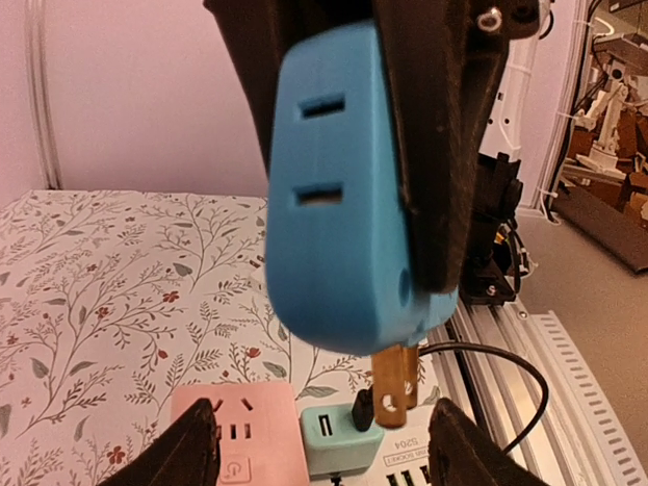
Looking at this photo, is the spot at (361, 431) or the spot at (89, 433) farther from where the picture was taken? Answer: The spot at (89, 433).
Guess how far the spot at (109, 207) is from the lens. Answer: Around 50.7 centimetres.
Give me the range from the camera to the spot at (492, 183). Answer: Around 35.3 centimetres.
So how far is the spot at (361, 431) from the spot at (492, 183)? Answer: Around 30.1 centimetres.
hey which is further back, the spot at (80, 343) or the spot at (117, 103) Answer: The spot at (117, 103).
